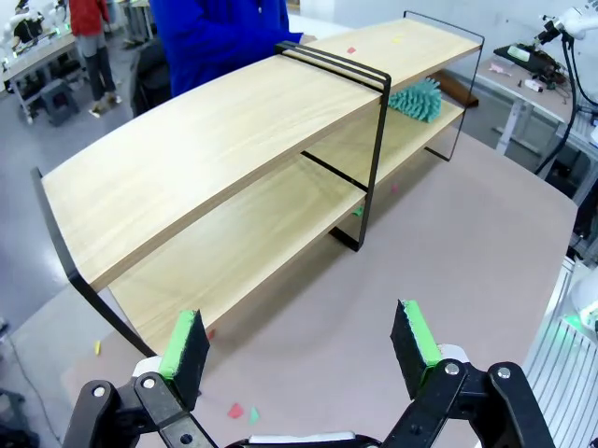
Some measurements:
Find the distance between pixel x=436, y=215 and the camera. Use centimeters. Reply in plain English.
From the viewpoint of this photo, pixel x=436, y=215 is 72.4 cm away.
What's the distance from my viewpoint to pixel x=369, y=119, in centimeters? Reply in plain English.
In this image, the depth of pixel x=369, y=119 is roughly 68.4 cm.
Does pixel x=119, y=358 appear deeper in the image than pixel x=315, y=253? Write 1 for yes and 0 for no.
0
